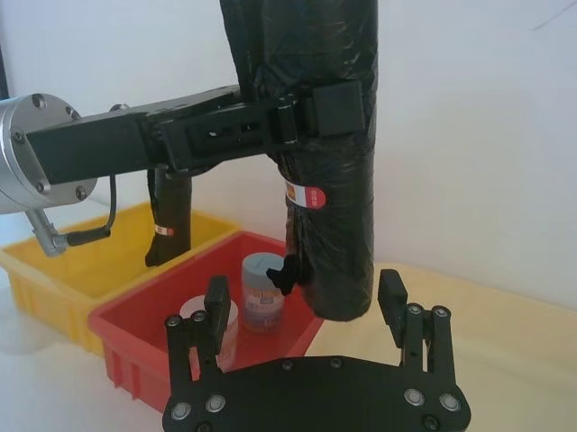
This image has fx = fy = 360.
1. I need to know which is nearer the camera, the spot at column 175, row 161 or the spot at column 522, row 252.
spot at column 175, row 161
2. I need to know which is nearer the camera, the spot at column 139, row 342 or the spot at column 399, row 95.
spot at column 139, row 342
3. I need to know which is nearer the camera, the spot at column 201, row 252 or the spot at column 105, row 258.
spot at column 201, row 252
